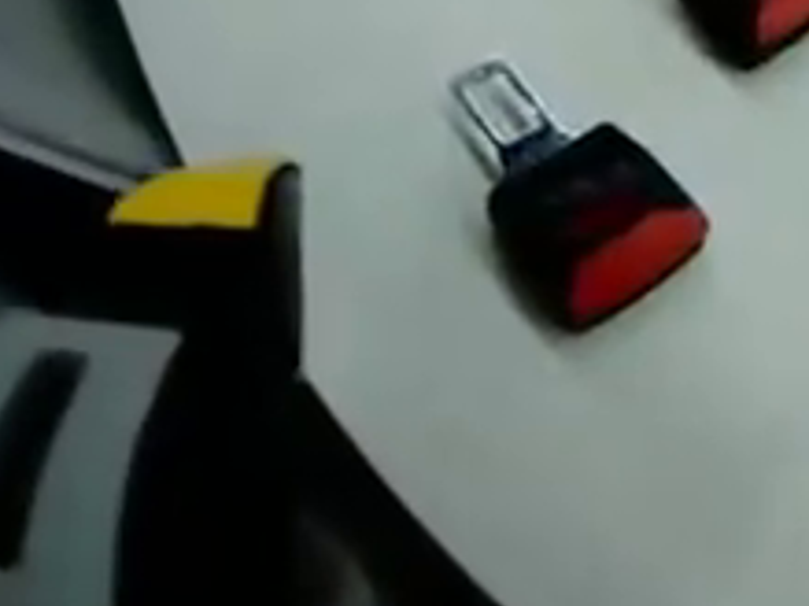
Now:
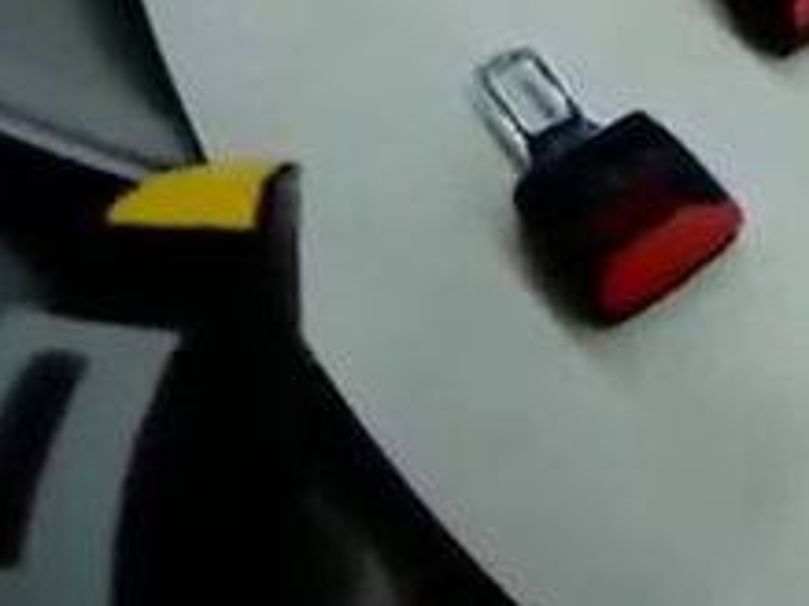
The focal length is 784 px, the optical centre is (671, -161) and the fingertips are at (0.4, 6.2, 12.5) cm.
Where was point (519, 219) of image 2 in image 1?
[492, 227]
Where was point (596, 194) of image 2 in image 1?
[566, 203]
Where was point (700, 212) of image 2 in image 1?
[667, 219]
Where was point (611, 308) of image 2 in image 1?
[582, 314]
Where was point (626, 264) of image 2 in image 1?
[595, 270]
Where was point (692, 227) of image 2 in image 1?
[660, 234]
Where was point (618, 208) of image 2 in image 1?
[588, 216]
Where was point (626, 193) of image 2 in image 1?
[595, 202]
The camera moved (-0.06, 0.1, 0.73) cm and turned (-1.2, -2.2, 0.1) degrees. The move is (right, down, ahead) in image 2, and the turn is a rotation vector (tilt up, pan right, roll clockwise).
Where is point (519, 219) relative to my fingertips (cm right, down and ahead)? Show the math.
Match in image 1: (492, 227)
Lens distortion: too large to triangulate
Estimated depth ≈ 20.6 cm
Right of the camera ≈ -4.4 cm
Down from the camera ≈ 11.1 cm
Offset = (right, down, depth) - fingertips = (-4.4, 11.1, 20.6) - (0.4, 6.2, 12.5) = (-4.8, 4.9, 8.1) cm
Is that point where the fingertips would close? no
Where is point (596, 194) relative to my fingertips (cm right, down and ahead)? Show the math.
Match in image 1: (566, 203)
Lens distortion: too large to triangulate
Estimated depth ≈ 19.0 cm
Right of the camera ≈ -2.0 cm
Down from the camera ≈ 9.3 cm
Offset = (right, down, depth) - fingertips = (-2.0, 9.3, 19.0) - (0.4, 6.2, 12.5) = (-2.4, 3.1, 6.5) cm
Is that point where the fingertips would close? no
